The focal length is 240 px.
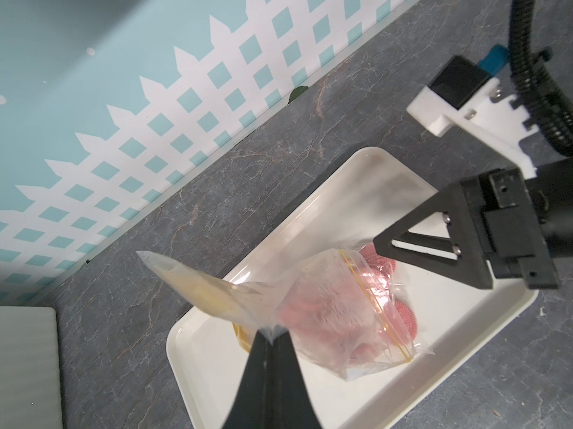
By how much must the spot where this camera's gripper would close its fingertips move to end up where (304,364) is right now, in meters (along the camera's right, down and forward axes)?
(0.027, 0.119, 0.196)

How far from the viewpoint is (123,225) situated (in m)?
0.48

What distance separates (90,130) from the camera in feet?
1.06

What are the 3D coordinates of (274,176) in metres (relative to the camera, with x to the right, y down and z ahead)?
(-0.021, -0.059, 0.385)

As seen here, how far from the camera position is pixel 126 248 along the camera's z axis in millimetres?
430

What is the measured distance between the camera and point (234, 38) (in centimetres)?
33.6

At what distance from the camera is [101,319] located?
15.79 inches

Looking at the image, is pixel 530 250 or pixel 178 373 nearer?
pixel 530 250

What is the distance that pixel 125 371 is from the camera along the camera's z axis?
36.0 centimetres

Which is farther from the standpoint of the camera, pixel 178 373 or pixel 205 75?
pixel 205 75

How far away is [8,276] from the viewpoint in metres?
0.42

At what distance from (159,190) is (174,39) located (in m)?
0.26

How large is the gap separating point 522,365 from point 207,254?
14.97 inches

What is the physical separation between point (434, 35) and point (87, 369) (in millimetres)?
743

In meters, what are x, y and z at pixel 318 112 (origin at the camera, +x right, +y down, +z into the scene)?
(0.052, -0.158, 0.395)

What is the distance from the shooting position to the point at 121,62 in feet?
0.94

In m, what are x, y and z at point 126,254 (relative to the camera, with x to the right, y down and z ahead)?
(-0.295, 0.068, 0.426)

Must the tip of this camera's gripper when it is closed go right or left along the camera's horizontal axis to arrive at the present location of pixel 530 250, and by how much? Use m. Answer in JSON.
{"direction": "right", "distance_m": 0.149}

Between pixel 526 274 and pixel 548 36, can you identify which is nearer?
pixel 526 274

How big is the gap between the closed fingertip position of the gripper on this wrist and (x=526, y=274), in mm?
163

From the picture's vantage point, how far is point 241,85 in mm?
396

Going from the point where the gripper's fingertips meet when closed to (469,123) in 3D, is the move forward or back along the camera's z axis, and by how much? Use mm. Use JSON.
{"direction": "forward", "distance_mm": 78}

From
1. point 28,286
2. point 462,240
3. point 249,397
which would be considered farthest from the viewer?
point 28,286

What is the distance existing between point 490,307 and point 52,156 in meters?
0.57

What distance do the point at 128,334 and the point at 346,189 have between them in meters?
0.40

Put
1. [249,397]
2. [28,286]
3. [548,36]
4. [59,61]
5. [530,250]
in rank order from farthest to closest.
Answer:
[28,286] → [548,36] → [59,61] → [530,250] → [249,397]

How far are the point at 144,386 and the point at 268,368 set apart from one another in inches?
15.33
